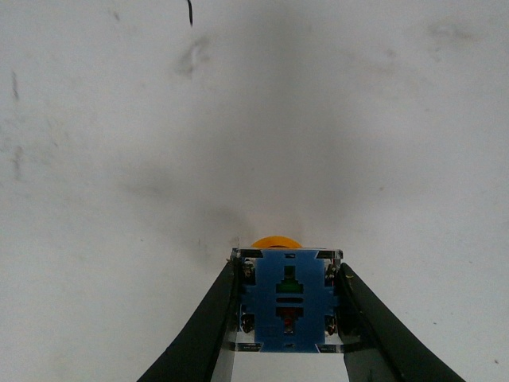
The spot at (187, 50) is 0.000 m above the work surface.
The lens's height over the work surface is 0.199 m.
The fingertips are 0.095 m off the work surface.
